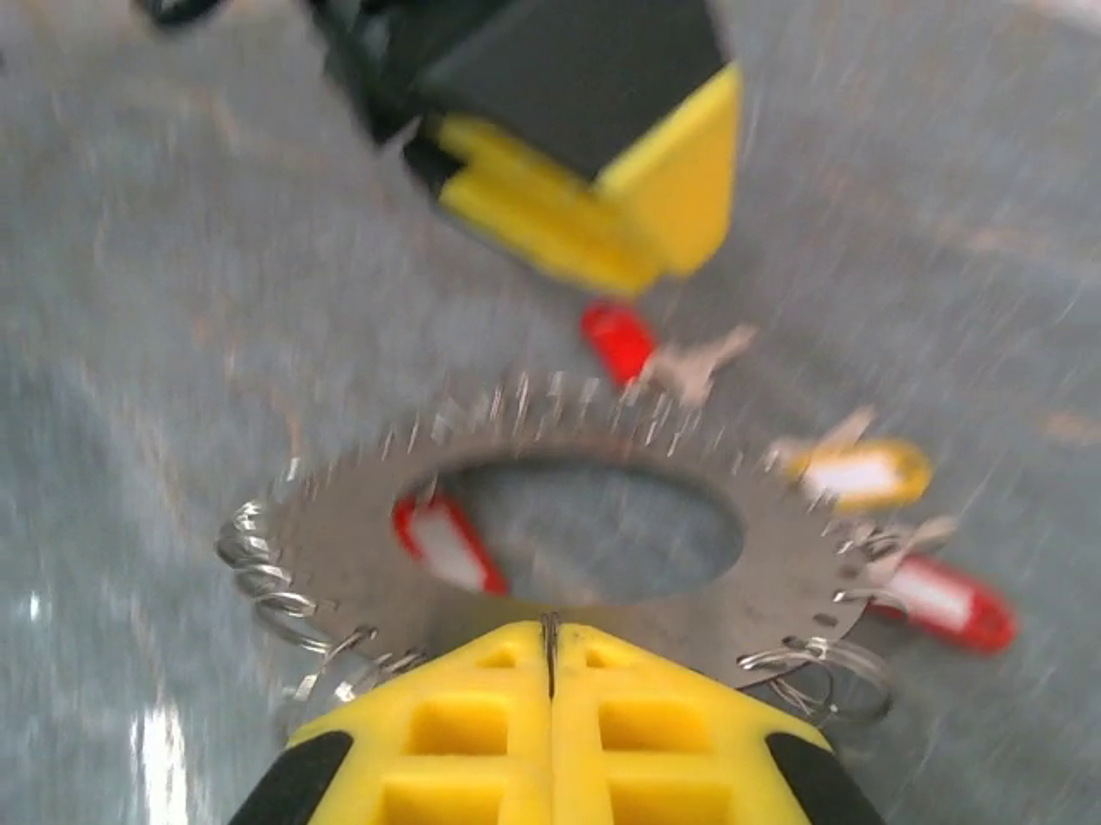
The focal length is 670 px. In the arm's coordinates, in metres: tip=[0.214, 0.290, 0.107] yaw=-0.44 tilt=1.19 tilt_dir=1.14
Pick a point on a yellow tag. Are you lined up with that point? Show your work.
Yellow tag: pixel (869, 473)
Going straight down, the gripper lands at: (565, 809)
Gap right in the picture ≈ 0.101 m
Gap up in the picture ≈ 0.095 m
Picture right, in the arm's axes = (cos(yaw), sin(yaw)) = (cos(-0.44), sin(-0.44)) = (0.905, -0.426)
Picture up, in the arm's axes = (-sin(yaw), cos(yaw)) = (0.426, 0.905)
Move = gap right × picture right + gap up × picture up = 0.101 × (0.905, -0.426) + 0.095 × (0.426, 0.905) = (0.132, 0.043) m
Goal = tip + move = (0.214, 0.290) + (0.132, 0.043) = (0.346, 0.333) m
Length of the move = √(0.132² + 0.043²) = 0.139 m
Lined up (within 0.02 m)? 0.139 ≥ 0.02, so no
